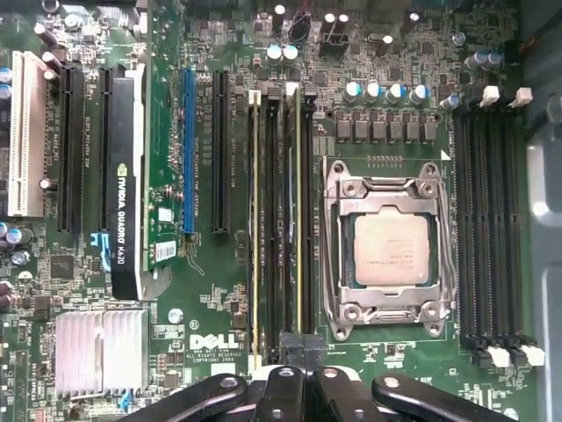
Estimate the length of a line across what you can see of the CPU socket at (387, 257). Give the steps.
True span ≈ 8.3 cm
Opposite edges: (385, 177), (389, 323)
Span in pixels = √((389 − 385)² + (323 − 177)²) = 146 px
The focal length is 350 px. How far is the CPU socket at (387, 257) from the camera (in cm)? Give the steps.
Distance from the camera = focal length × true span / span in pixels = 350 × 8.3 / 146 = 19.9 cm
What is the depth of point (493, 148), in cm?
20.9
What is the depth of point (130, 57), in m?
0.197
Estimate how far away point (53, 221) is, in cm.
19.0
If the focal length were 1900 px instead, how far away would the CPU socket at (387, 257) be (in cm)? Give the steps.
Distance from the camera = focal length × true span / span in pixels = 1900 × 8.3 / 146 = 108.0 cm
